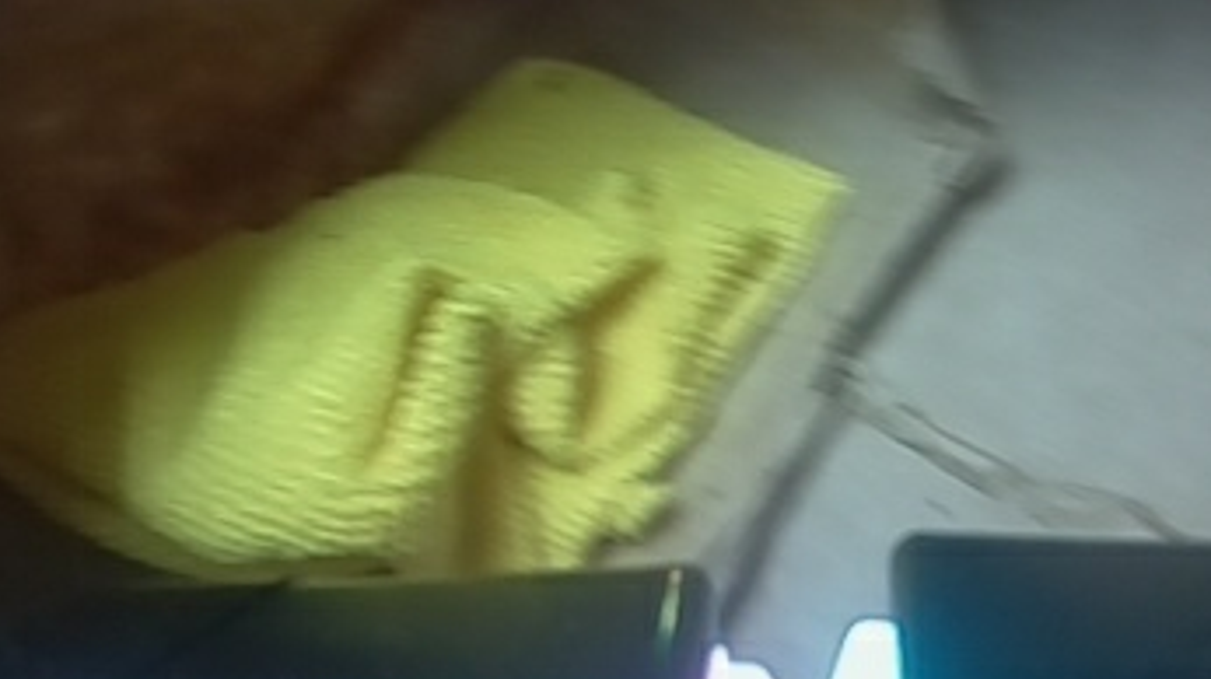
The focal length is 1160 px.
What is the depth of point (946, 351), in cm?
16.1
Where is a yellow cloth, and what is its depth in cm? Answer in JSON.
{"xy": [456, 369], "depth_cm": 15.5}
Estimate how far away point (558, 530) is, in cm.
16.1
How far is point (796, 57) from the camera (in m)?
0.174
